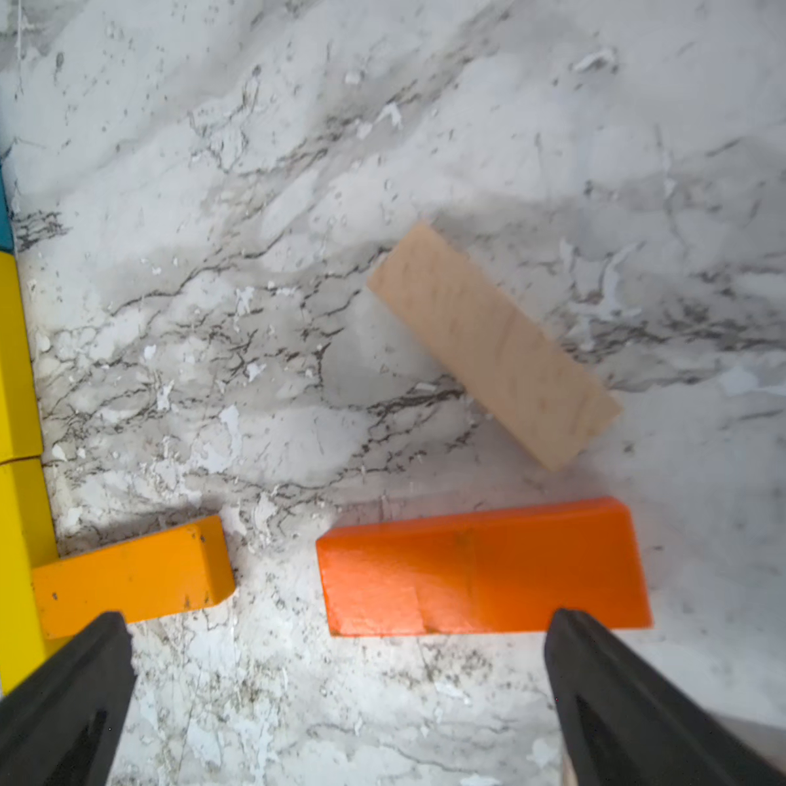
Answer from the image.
Q: Sanity check: how long is the plain-wood bar really?
A) 7.6 centimetres B) 3.9 centimetres
A: A
Q: Tell me how far into the scene the plain-wood bar sits, measured from the camera.
A) 8.2 centimetres B) 19.2 centimetres C) 5.4 centimetres D) 12.6 centimetres
A: D
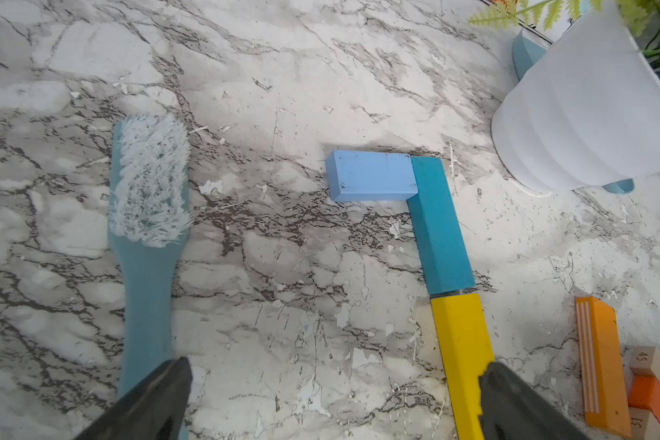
Q: Sanity check: how long is the teal bar at (442, 251) really?
A) 6.1 centimetres B) 8.9 centimetres
A: B
Q: Tell me how far into the scene the grooved orange bar at (600, 365) sits, measured from the camera.
A) 7.5 centimetres B) 13.1 centimetres C) 22.9 centimetres
A: C
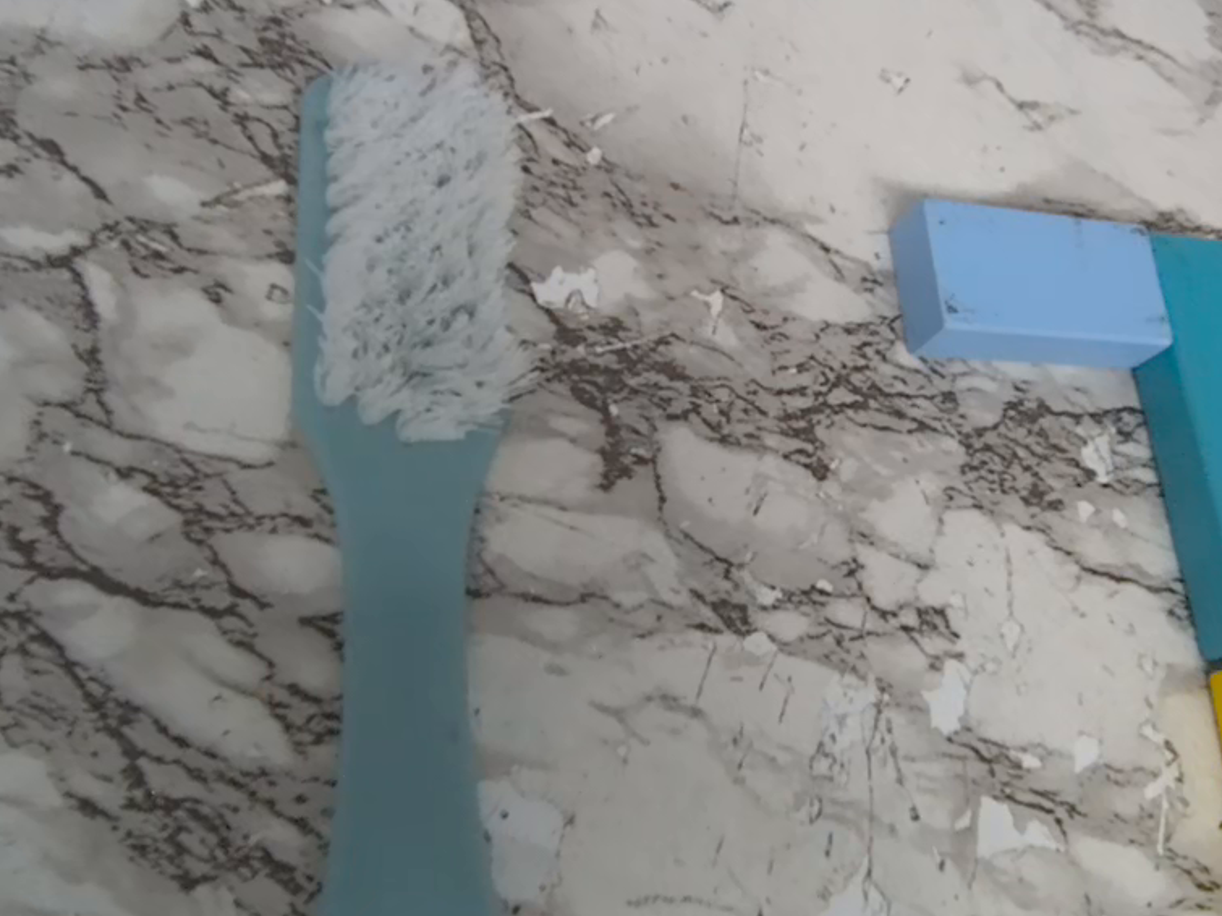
Q: Tell me how far into the scene the pale-teal brush sits, measured from the camera.
A) 17.1 centimetres B) 36.6 centimetres
A: A
